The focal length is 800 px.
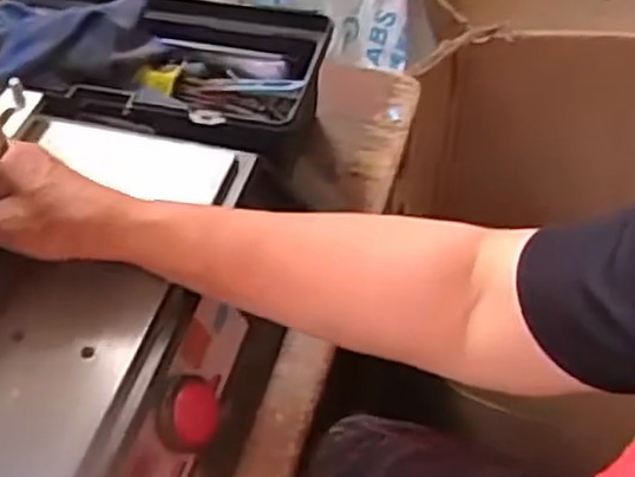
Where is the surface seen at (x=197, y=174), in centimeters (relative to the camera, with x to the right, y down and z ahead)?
(-8.5, -4.5, 56.2)

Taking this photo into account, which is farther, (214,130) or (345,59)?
(345,59)

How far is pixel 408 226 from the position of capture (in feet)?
1.552

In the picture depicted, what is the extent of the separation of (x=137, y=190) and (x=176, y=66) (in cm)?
12.5

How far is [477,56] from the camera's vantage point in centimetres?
83.0

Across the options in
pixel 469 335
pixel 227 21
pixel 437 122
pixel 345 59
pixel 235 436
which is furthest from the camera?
pixel 345 59

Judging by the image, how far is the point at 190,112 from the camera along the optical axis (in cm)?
57.7

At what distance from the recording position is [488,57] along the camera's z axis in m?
0.830

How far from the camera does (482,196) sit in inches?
32.13

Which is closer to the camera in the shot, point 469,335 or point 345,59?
point 469,335

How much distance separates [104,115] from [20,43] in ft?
0.265

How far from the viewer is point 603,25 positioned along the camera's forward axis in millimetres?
1657

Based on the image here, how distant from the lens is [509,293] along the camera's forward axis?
423mm

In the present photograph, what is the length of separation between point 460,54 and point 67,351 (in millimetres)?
545

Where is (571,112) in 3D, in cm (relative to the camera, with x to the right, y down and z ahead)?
(25.6, -12.7, 81.7)

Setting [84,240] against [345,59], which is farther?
[345,59]

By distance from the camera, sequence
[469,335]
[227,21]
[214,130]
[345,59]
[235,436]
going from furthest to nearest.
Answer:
[345,59], [227,21], [214,130], [235,436], [469,335]

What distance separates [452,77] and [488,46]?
62 mm

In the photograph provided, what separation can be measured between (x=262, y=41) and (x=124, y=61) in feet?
0.388

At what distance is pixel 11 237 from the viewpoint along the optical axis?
0.444 metres

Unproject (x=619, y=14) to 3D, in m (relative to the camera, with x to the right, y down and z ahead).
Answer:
(0.614, -0.456, 1.650)

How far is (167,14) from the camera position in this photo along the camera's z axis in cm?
67.3

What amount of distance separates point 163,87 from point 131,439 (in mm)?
294
